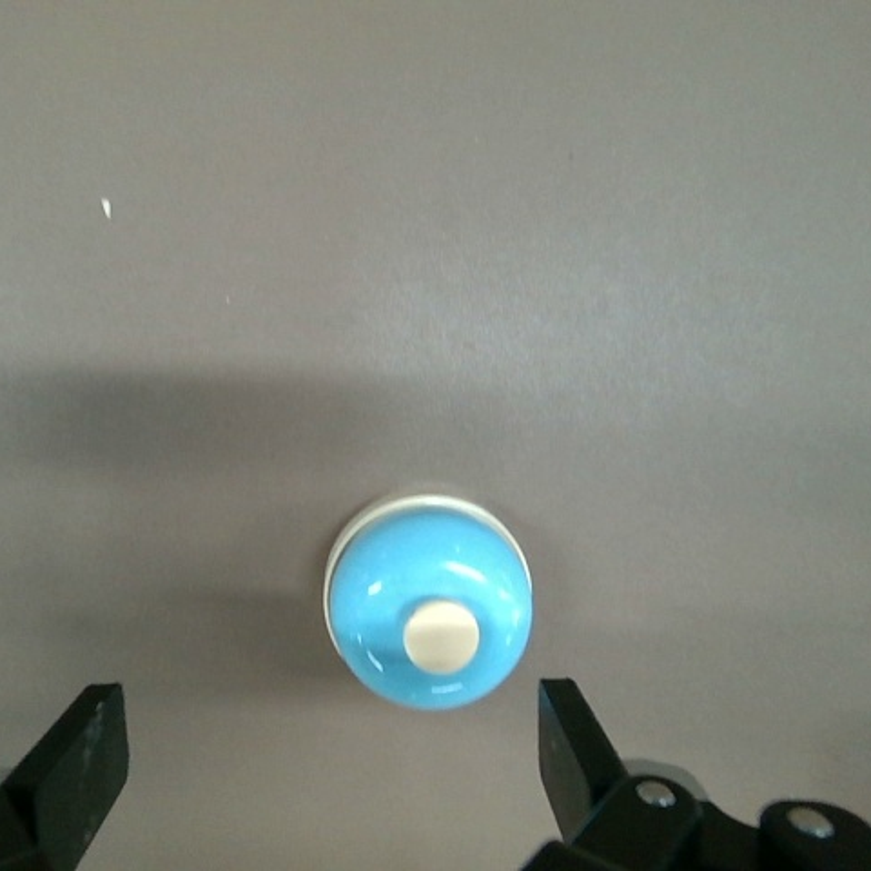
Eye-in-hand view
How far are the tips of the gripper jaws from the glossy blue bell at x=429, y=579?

1.6 in

